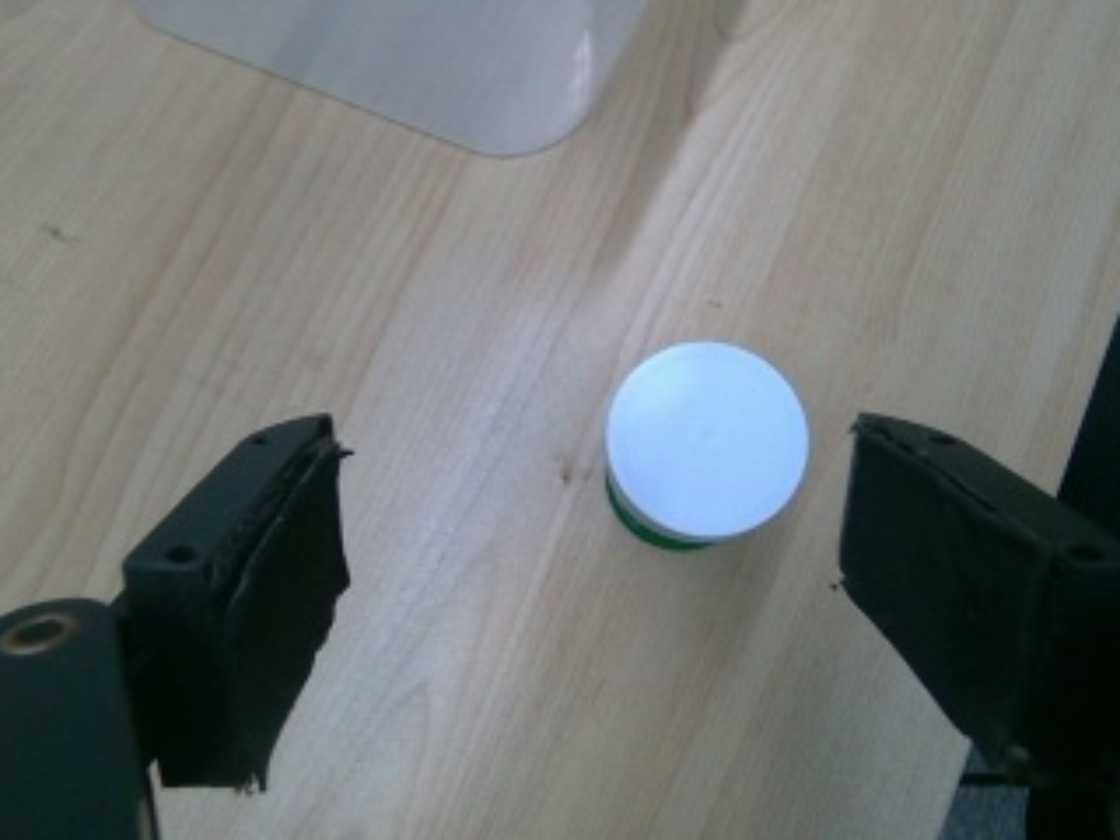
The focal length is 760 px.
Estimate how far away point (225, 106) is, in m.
0.245
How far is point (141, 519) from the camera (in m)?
0.217
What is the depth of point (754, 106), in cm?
22.6
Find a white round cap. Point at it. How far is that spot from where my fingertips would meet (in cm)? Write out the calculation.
Where the fingertips would meet: at (579, 470), depth ≈ 11.4 cm
White round cap: at (708, 425), depth ≈ 15.3 cm
Ahead = object depth − fingertip depth = 15.3 − 11.4 = 3.9 cm
Right of the fingertips ≈ 2.9 cm
Down from the fingertips ≈ -0.7 cm
Distance = √(ahead² + right² + down²) = √(3.9² + 2.9² + (-0.7)²) = 4.9 cm
